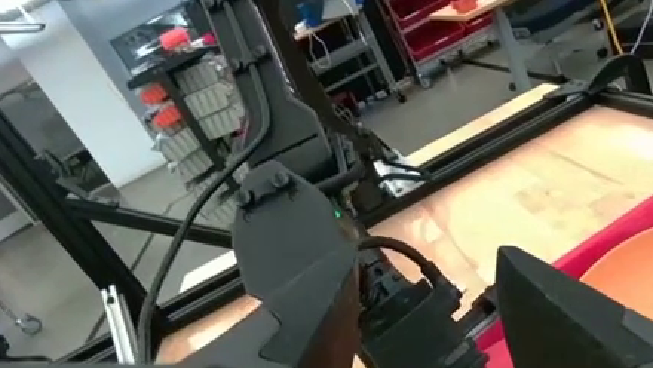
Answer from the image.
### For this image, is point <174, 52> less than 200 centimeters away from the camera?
no

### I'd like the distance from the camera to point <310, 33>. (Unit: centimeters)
Roughly 370.1 centimeters.

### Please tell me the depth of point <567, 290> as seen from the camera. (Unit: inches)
The depth is 3.0 inches.

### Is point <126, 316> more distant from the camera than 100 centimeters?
no

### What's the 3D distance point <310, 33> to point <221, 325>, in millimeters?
Straight line: 3336 millimeters.

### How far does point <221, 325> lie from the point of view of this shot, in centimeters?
That's 64.5 centimeters.

